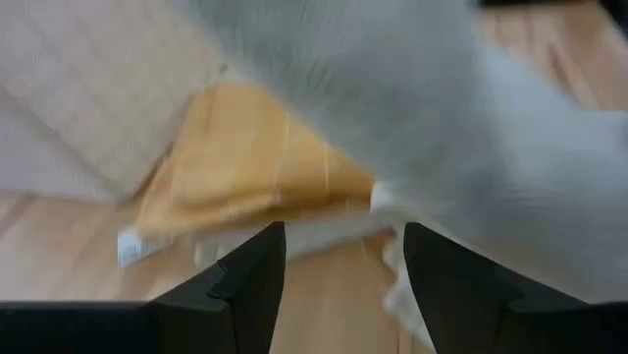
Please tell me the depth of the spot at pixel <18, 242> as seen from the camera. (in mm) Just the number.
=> 307
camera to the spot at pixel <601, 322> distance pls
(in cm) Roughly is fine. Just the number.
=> 4
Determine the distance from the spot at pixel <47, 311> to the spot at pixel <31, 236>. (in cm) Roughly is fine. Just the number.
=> 37
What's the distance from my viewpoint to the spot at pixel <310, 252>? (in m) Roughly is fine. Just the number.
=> 0.24
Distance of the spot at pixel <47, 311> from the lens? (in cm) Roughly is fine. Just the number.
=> 3
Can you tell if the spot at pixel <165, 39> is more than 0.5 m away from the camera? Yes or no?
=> no
